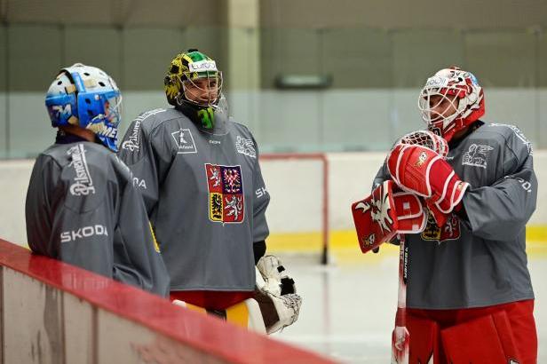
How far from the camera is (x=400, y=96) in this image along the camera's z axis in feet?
71.0

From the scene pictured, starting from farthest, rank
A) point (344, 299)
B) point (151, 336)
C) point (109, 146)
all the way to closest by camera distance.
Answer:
point (344, 299)
point (109, 146)
point (151, 336)

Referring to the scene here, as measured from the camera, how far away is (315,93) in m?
21.7

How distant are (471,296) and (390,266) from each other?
31.1 ft

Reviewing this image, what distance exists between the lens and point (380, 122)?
21.6 meters

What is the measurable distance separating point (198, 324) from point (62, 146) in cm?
168

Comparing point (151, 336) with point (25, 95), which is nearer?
point (151, 336)

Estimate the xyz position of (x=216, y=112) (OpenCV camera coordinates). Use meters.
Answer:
(-0.19, -0.23, 7.29)

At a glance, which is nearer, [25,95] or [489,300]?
[489,300]

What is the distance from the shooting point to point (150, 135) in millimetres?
7066

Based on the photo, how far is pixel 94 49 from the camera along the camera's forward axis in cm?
2062

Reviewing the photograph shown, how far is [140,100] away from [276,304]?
533 inches

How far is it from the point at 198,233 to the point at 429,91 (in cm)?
87

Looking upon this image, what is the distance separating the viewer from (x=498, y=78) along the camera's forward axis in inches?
862

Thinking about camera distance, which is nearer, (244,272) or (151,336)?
(151,336)

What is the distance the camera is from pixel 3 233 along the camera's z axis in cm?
1507

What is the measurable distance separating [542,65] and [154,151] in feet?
48.9

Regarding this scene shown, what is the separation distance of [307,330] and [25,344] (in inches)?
269

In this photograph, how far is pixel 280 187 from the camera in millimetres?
17344

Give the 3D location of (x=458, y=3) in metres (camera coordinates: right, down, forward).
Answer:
(1.87, -1.80, 22.47)

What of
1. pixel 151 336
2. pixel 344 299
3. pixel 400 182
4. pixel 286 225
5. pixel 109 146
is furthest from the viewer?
pixel 286 225

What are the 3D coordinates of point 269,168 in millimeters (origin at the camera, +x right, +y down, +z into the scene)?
(-31, -108, 17422)

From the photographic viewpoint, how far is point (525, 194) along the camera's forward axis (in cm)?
679
